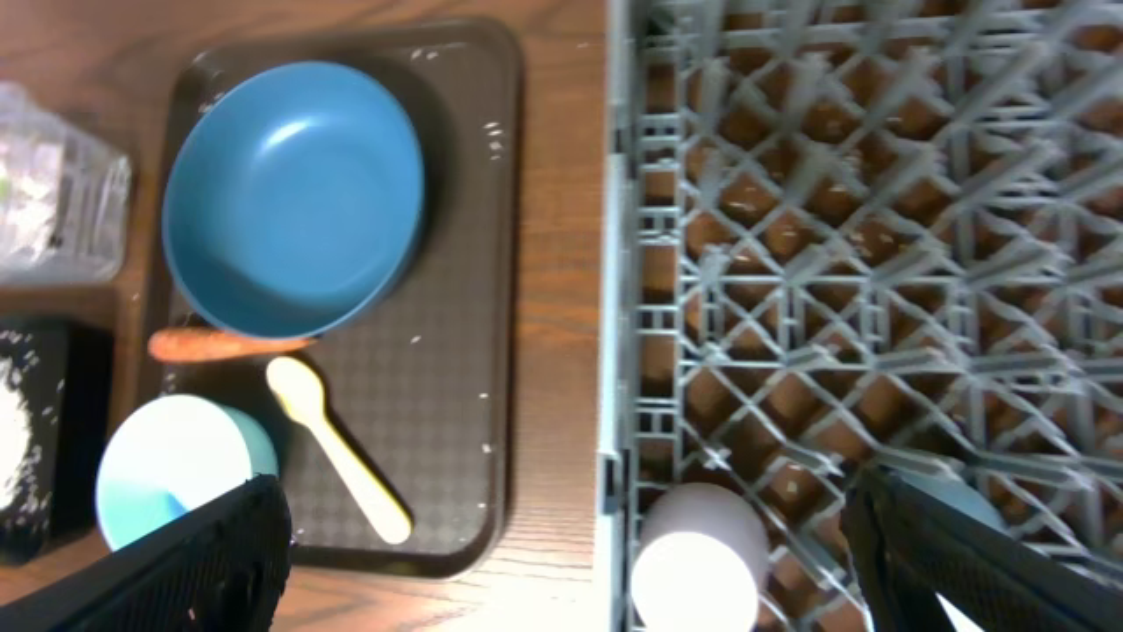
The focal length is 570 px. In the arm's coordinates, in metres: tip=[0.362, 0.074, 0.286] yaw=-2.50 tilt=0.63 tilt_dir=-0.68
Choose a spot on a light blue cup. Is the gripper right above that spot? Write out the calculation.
Light blue cup: pixel (188, 448)
Going straight down, the gripper lands at: (634, 444)
Gap right in the image ≈ -0.331 m
Gap up in the image ≈ -0.010 m
Image right, in the arm's axes = (cos(yaw), sin(yaw)) = (cos(-2.50), sin(-2.50)) = (-0.801, -0.598)
Image up, in the arm's axes = (-sin(yaw), cos(yaw)) = (0.598, -0.801)
Move = gap right × image right + gap up × image up = -0.331 × (-0.801, -0.598) + (-0.010) × (0.598, -0.801) = (0.259, 0.206) m
New position = tip + move = (0.362, 0.074) + (0.259, 0.206) = (0.621, 0.280) m
Length of the move = √(0.259² + 0.206²) = 0.331 m
Lined up (within 0.02 m)? 0.331 ≥ 0.02, so no
